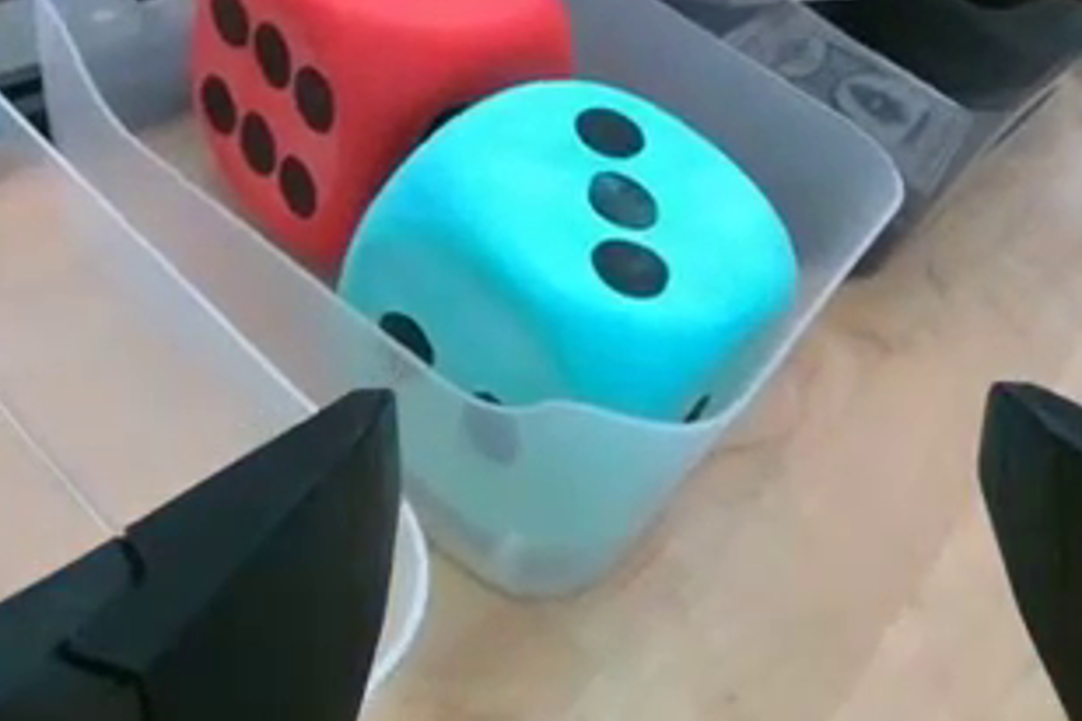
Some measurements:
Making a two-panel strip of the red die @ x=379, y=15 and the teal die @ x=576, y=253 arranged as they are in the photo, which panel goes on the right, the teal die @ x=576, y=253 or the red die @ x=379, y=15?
The teal die
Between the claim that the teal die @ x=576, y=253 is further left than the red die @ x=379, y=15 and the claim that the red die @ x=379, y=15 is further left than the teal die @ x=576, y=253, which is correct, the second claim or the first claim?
The second claim
